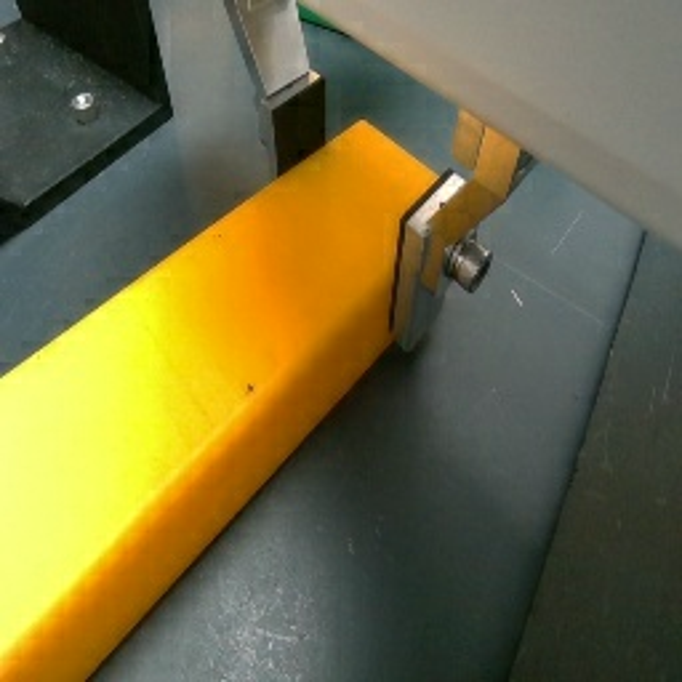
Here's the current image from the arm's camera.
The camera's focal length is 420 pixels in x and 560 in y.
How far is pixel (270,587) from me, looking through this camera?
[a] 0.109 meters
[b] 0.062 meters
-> a
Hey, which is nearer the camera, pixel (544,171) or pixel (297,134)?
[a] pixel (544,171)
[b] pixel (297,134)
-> b
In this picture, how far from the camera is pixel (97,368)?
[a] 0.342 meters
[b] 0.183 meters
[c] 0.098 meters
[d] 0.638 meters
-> c
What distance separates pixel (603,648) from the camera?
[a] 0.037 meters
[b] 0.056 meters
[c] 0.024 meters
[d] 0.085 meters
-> d
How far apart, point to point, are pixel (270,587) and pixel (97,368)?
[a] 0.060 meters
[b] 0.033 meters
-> a
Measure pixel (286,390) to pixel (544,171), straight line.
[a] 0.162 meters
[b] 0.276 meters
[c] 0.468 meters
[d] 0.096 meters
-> a
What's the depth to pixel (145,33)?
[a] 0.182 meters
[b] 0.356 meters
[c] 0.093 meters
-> a
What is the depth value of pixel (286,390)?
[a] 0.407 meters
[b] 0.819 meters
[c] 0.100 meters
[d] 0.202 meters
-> c
